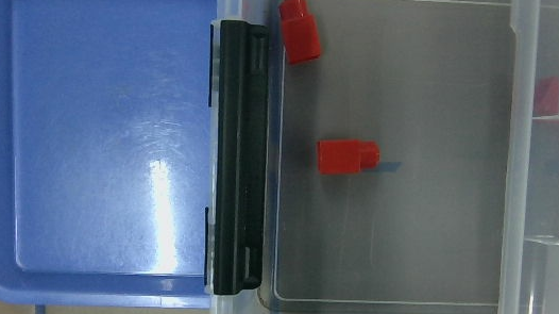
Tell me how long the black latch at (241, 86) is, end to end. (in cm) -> 17.5 cm
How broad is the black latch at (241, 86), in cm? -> 3.3 cm
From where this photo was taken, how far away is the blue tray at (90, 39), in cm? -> 47.9 cm
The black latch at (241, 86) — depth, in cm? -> 31.7 cm
